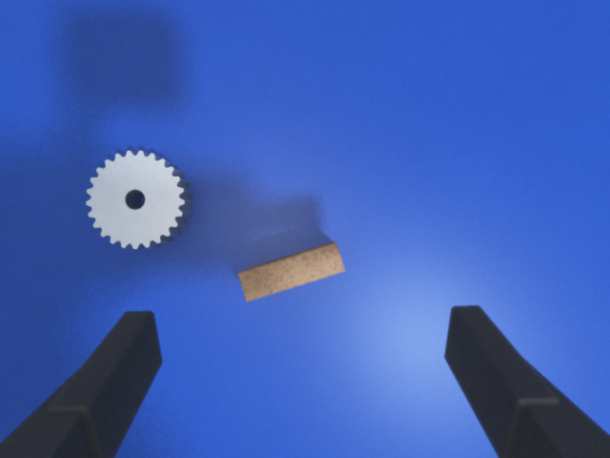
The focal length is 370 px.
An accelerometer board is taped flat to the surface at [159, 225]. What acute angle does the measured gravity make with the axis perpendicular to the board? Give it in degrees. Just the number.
0
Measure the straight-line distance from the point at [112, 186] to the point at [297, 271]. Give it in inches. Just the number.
4.5
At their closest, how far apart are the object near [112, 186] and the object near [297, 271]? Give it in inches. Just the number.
1.7
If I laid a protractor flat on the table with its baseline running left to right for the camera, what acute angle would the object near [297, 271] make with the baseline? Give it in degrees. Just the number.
17
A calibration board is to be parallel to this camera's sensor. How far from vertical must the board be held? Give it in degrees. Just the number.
89
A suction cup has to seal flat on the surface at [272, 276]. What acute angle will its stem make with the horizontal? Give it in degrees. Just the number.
90
